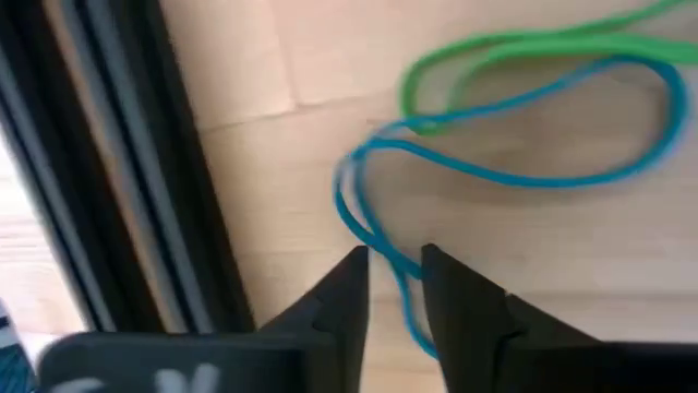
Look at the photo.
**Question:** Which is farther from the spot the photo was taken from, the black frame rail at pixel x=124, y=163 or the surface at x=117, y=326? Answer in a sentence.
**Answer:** The surface at x=117, y=326, it's more distant.

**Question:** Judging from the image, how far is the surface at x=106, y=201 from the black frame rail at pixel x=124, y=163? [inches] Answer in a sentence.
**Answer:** It comes to 1.4 inches.

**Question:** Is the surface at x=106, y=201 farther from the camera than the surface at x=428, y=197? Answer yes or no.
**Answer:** Yes.

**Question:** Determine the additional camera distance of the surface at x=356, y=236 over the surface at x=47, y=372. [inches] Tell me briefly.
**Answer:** Approximately 2.6 inches.

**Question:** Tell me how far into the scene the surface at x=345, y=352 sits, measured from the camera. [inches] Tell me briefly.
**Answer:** About 2.4 inches from the camera.

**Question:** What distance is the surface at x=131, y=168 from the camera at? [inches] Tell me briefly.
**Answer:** Roughly 4.4 inches.

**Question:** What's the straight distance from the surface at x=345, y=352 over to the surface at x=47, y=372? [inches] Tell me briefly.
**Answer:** Roughly 1.6 inches in a straight line.

